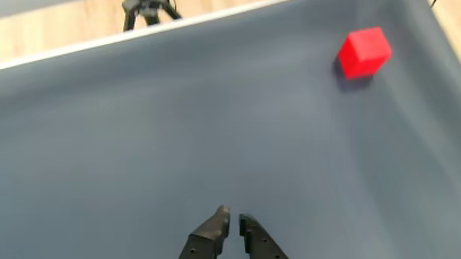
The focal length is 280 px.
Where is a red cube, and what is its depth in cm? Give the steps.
Pixel: (364, 52)
Edges: (356, 31), (371, 75)
Apparent size = √((371 - 356)² + (75 - 31)²) = 46 px
Physical size ≈ 4.4 cm
Distance from the camera = focal length × physical size / apparent size = 280 × 4.4 / 46 = 26.8 cm
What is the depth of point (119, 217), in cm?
24.3
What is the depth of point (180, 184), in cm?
24.9
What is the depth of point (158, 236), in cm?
23.7
